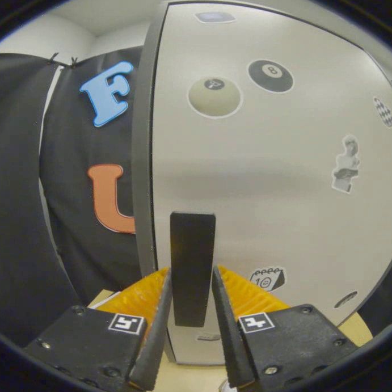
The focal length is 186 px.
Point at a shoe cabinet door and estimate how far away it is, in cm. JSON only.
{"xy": [273, 183], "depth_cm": 14.5}
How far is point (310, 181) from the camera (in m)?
0.14
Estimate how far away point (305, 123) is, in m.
0.13
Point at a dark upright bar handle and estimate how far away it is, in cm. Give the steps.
Pixel: (192, 256)
Opposite edges: (170, 270), (212, 270)
Span in the image = 212 - 170 = 42 px
Physical span: about 3.1 cm
Depth = focal length * physical span / span in the image = 186 * 3.1 / 42 = 13.7 cm
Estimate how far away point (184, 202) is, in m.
0.16
